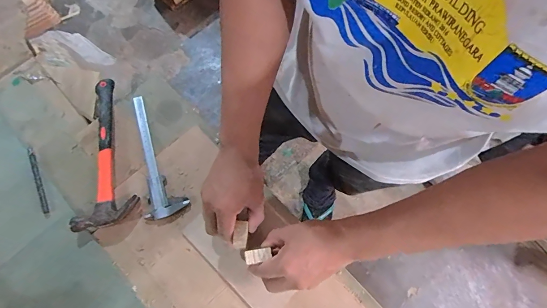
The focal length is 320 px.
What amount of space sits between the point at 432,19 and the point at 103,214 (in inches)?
19.66

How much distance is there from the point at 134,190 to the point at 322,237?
32.3 cm

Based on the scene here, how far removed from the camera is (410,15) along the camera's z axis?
243 mm

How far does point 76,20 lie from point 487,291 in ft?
7.057

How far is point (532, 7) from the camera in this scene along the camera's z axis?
0.171 meters

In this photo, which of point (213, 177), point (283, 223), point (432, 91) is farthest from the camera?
point (283, 223)

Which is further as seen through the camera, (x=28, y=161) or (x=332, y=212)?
(x=332, y=212)

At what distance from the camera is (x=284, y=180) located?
1324mm

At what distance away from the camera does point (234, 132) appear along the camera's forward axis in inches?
16.53

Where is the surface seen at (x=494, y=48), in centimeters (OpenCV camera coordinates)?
(13.3, -6.3, 19.6)

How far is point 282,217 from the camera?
0.515 m

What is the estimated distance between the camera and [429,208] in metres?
0.353

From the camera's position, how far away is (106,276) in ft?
1.606

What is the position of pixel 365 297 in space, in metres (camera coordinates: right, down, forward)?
(0.139, 0.218, 0.487)

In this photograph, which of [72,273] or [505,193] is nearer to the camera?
[505,193]

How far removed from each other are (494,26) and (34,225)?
2.100 feet

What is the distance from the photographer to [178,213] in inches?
20.53

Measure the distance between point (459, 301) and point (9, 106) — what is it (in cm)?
148.1

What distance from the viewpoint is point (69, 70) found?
1.098m

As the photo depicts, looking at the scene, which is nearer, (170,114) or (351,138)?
(351,138)

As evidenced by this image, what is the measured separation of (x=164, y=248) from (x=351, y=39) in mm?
410

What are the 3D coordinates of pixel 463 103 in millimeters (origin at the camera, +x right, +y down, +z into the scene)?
(143, -38, 246)

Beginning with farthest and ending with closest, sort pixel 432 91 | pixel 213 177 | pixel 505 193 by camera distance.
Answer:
pixel 213 177 → pixel 505 193 → pixel 432 91
